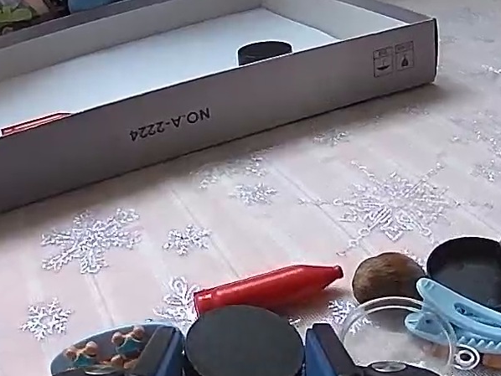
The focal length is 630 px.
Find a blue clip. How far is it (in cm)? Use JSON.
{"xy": [480, 323], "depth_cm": 15.8}
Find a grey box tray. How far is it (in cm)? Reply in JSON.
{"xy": [167, 129], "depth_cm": 27.6}
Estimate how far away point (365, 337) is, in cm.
17.4
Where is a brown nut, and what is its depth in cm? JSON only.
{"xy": [383, 276], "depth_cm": 17.8}
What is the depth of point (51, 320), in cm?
19.9
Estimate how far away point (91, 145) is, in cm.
26.4
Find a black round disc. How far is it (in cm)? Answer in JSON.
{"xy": [243, 361], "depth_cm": 15.6}
